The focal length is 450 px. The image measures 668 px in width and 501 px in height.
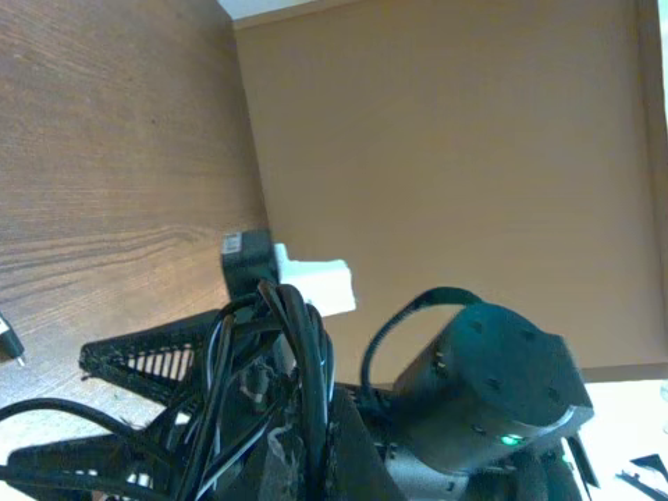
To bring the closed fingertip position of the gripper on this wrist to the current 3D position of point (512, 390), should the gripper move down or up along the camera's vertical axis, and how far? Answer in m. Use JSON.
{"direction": "down", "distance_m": 0.020}

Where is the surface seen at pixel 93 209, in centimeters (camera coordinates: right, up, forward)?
(-20.9, 3.6, 38.8)

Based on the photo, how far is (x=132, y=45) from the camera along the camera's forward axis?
0.497 meters

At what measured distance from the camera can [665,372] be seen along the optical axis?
91.9cm

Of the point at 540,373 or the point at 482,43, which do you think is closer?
the point at 540,373

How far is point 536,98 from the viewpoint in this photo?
0.880 meters

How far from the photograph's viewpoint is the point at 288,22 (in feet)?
3.029

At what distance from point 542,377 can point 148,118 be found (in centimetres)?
47.9

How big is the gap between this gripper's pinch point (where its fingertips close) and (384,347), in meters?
0.905

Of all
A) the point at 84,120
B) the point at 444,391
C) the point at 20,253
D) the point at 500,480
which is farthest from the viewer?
the point at 84,120

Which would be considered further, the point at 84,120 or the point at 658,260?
the point at 658,260

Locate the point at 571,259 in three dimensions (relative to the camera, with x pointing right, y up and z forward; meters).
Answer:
(0.477, -0.018, 0.913)

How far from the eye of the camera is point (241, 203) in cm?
80.8

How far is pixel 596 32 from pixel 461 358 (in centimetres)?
92.8

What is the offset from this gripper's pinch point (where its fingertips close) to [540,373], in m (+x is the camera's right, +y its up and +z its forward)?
(0.087, -0.017, 0.090)

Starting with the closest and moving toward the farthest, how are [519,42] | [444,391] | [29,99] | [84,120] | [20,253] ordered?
1. [444,391]
2. [20,253]
3. [29,99]
4. [84,120]
5. [519,42]

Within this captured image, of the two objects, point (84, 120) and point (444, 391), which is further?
point (84, 120)

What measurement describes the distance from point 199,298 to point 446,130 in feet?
1.962

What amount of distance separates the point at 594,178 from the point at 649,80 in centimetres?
20.2

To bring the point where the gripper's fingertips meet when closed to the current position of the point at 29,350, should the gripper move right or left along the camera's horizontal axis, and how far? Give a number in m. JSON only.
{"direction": "left", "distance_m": 0.202}

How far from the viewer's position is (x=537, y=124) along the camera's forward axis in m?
0.885

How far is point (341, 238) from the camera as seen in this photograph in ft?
3.168

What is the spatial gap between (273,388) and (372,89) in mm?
818

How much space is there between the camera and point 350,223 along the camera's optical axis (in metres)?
0.959

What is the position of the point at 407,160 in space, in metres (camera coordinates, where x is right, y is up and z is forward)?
(0.148, 0.183, 0.926)

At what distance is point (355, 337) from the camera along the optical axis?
3.249 feet

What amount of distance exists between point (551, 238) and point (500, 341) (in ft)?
2.662
